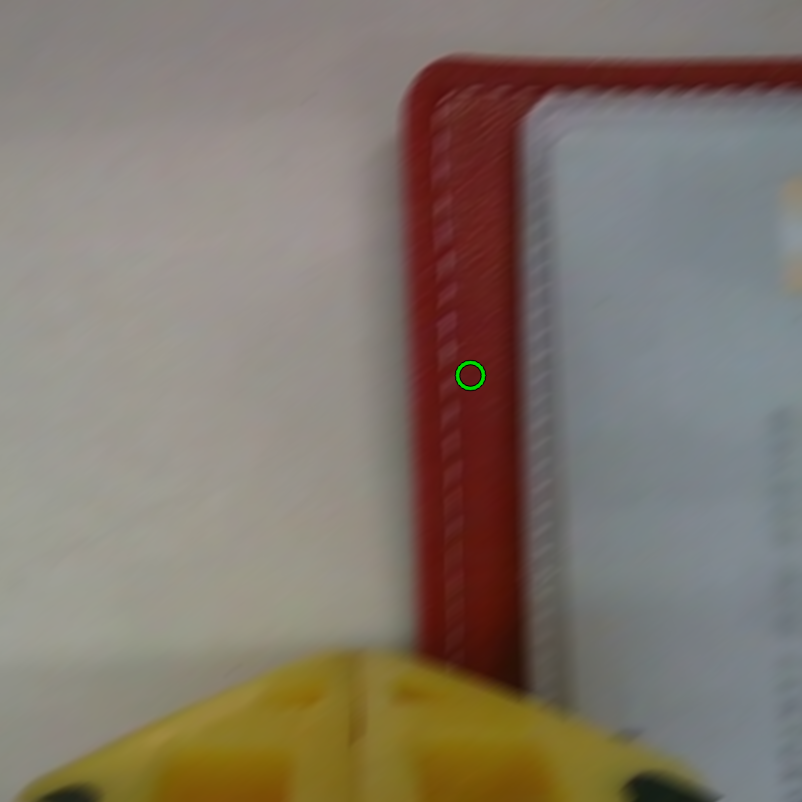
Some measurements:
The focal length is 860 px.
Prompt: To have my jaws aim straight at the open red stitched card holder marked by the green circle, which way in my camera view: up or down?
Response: Up

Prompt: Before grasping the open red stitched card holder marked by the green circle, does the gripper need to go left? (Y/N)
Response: N

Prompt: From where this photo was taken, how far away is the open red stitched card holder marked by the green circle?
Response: 8 cm

